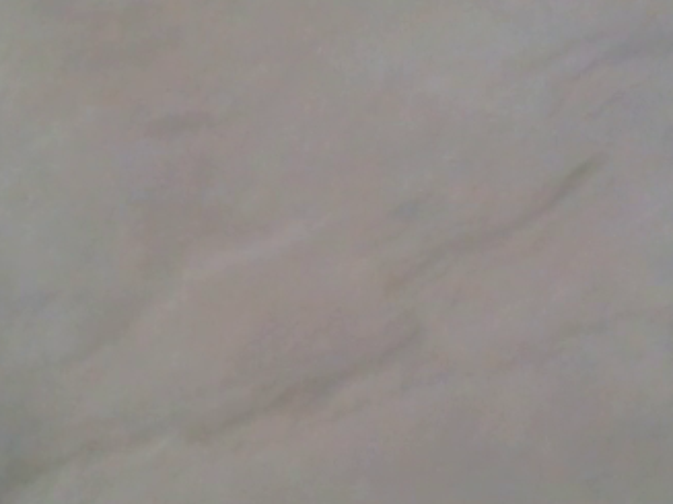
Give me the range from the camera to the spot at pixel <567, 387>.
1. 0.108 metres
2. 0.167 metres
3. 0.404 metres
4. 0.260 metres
4. 0.260 metres
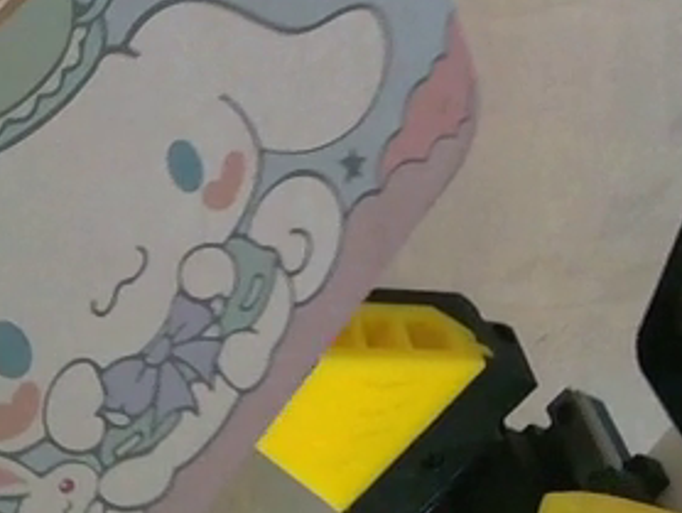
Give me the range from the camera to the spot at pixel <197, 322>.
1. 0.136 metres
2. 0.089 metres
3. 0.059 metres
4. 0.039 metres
1. 0.136 metres
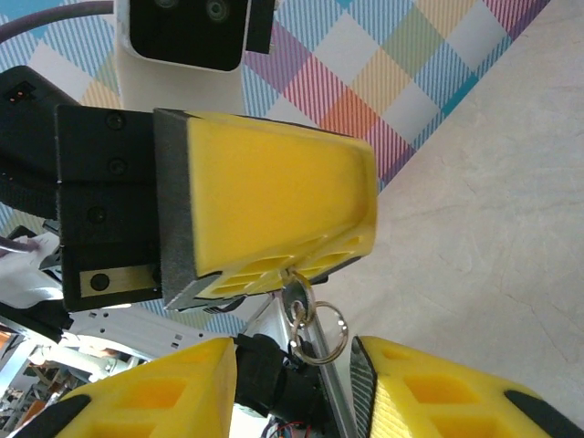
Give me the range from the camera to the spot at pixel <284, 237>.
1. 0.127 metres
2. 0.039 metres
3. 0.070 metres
3. 0.070 metres
